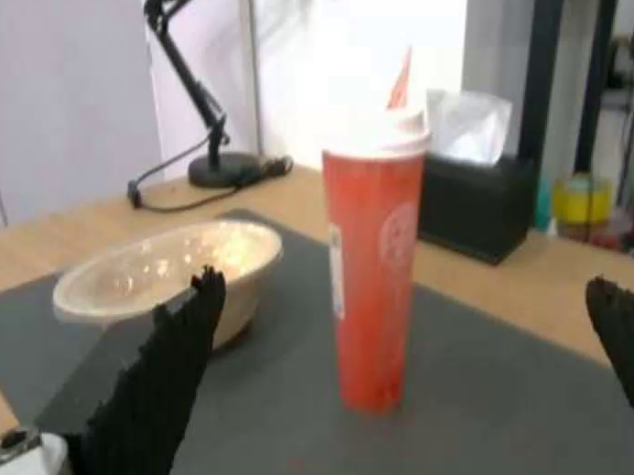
Input: How far off is the bowl at pixel <129, 280> from the cup at pixel <372, 161>, in millimeters?
Output: 294
Input: How wide is the cup at pixel <372, 161> where the fingers would close on it, in millimeters?
Output: 64
Input: Is it the cup at pixel <372, 161> or the black tissue box at pixel <477, 209> that's farther from the camera?
Output: black tissue box
Input: Find the distance between the bowl at pixel <129, 280> and the camera. Answer in millimeters.
Output: 450
